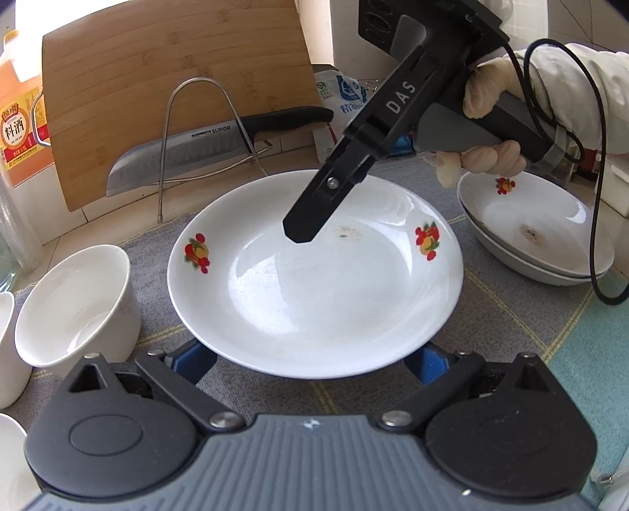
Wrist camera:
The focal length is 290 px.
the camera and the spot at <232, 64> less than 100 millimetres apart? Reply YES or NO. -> NO
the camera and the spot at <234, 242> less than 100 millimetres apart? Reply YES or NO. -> NO
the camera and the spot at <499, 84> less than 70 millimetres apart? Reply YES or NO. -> NO
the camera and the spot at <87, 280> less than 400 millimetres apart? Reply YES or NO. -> YES
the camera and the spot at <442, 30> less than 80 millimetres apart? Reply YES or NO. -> NO
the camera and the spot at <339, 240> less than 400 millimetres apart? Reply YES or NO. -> YES
